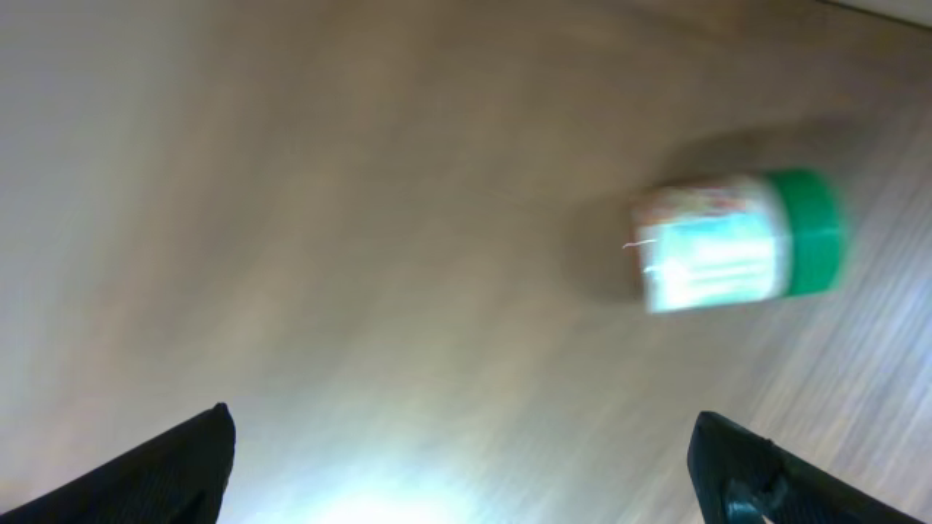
How far off is the green lid from the hand's fingertips, in cm? Round it. Tell me briefly.
=> Measured at the fingertips, my distance to the green lid is 24 centimetres.
